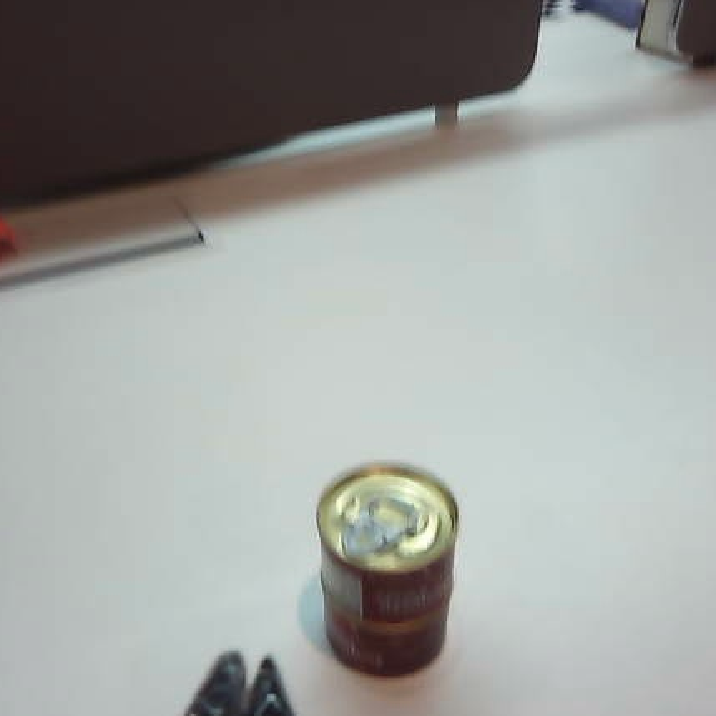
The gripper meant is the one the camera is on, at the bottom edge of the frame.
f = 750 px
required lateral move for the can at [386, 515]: Right.
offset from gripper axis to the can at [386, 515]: Right by 1.3 in; down by 4.1 in.
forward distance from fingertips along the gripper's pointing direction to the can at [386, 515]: 6.4 in.
